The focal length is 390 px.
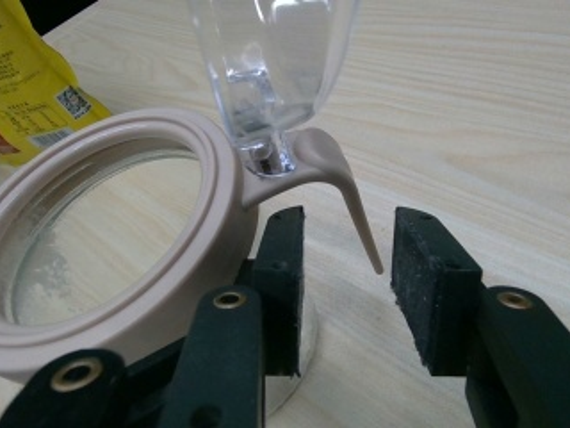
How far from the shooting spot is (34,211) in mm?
123

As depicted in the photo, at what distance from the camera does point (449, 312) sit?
0.072 meters

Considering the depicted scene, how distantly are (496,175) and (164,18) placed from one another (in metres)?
0.372

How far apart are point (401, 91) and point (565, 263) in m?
0.139

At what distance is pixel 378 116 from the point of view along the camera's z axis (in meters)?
0.231

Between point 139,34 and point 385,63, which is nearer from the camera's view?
point 385,63

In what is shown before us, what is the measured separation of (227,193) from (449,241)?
5.1 centimetres

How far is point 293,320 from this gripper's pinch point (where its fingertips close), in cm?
4.4

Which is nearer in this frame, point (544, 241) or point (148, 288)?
point (148, 288)

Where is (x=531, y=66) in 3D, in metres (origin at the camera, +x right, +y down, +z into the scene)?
(0.148, -0.088, 0.219)

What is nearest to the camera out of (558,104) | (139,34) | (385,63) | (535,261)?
(535,261)

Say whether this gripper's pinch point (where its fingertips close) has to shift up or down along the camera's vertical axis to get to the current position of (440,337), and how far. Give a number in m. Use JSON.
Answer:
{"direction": "down", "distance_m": 0.018}

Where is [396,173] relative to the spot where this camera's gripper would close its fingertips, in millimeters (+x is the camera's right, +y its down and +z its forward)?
(41, -28, 89)

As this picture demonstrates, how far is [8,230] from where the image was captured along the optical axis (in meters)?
0.115

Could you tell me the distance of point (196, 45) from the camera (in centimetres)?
35.4

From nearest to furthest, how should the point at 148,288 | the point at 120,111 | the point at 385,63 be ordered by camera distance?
the point at 148,288, the point at 385,63, the point at 120,111

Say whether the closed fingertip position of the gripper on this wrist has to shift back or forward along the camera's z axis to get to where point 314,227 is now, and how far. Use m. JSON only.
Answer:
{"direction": "forward", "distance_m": 0.084}

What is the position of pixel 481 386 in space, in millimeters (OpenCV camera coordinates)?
(36, 31, 68)

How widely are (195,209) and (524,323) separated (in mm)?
70

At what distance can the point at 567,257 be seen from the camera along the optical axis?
148 mm

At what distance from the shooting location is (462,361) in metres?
0.075

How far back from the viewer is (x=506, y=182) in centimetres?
17.7

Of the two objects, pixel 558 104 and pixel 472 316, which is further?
pixel 558 104

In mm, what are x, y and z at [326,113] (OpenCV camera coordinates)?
(27, -64, 246)

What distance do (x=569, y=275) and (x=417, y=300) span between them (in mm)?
104

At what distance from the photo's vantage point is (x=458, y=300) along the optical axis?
2.79 inches
